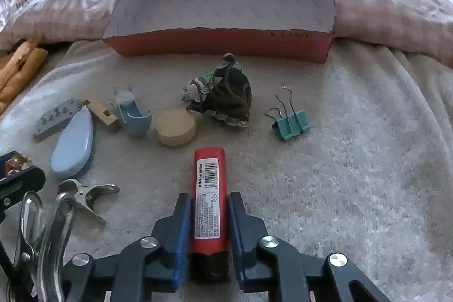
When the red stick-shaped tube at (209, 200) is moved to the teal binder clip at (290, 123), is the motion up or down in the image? up
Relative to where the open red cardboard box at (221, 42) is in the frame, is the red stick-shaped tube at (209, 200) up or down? down
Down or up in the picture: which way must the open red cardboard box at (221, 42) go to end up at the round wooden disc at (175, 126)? down
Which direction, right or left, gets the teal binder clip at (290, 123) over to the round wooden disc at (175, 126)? left
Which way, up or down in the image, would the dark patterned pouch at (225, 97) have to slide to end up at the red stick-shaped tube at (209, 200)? down
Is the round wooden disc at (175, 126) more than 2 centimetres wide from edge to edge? yes
